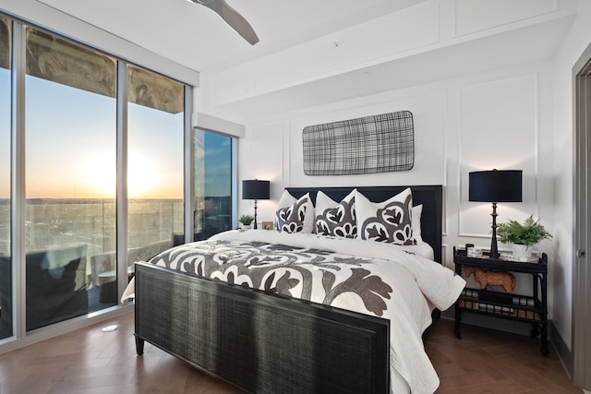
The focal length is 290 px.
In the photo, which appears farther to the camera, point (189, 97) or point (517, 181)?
point (189, 97)

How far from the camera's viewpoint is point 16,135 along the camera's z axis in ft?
8.30

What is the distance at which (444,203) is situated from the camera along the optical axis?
315 centimetres

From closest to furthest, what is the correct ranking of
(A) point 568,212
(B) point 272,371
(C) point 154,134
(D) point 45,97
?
(B) point 272,371
(A) point 568,212
(D) point 45,97
(C) point 154,134

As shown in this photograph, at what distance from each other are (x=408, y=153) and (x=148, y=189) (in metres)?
3.15

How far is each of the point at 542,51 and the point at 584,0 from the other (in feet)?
2.15

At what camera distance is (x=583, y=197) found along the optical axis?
6.62 feet

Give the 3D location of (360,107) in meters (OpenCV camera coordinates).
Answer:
(0.83, -1.14, 3.73)

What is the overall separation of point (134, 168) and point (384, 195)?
2966 millimetres

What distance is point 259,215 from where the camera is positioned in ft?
15.2

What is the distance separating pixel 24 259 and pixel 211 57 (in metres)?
2.86

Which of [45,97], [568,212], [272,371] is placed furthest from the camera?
[45,97]

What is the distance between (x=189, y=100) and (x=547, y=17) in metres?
3.84

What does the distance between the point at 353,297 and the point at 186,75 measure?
365 centimetres

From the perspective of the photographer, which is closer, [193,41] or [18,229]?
[18,229]

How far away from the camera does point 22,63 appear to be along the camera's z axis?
256cm

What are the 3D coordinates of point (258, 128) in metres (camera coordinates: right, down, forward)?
(-0.59, -1.09, 4.65)

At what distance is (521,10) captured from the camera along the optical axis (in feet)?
7.20

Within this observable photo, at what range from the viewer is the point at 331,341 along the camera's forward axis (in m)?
1.44

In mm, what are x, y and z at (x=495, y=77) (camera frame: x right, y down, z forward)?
(1987, -1184, 2910)

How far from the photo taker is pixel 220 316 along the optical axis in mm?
1864

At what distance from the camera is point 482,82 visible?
297cm

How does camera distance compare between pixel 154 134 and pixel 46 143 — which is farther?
pixel 154 134
